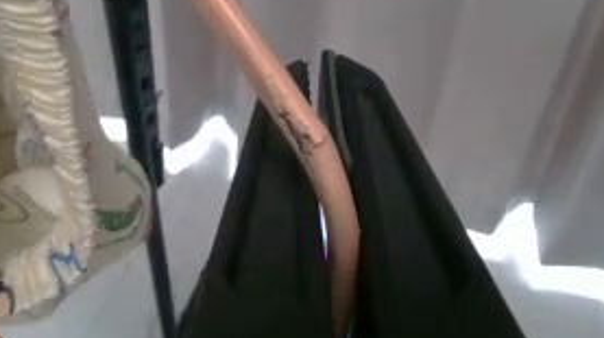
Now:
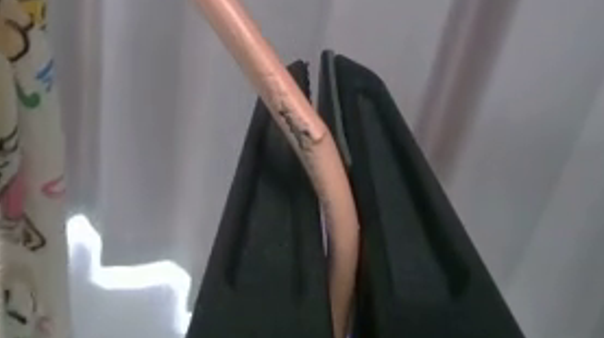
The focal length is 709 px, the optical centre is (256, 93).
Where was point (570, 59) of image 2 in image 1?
out of view
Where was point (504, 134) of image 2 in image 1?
out of view
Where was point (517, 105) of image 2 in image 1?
out of view
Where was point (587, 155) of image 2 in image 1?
out of view
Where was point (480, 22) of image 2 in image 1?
out of view
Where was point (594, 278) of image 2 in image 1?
out of view
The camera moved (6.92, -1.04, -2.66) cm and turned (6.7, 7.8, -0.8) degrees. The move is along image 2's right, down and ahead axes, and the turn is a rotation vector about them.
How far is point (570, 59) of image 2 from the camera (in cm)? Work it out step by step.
Match in image 1: out of view, so can't triangulate
Estimated depth: about 93.6 cm
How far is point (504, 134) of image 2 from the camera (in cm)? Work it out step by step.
Match in image 1: out of view, so can't triangulate
Estimated depth: about 103.5 cm
